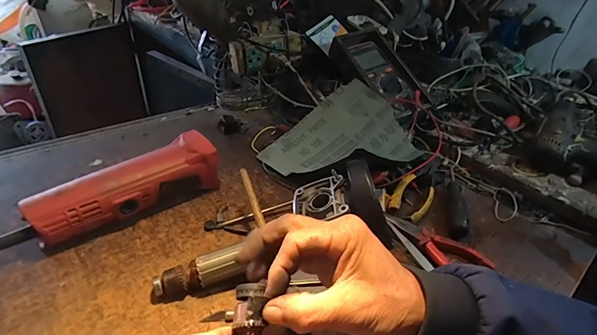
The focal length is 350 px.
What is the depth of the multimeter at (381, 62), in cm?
66.3
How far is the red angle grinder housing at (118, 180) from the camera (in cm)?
40.9
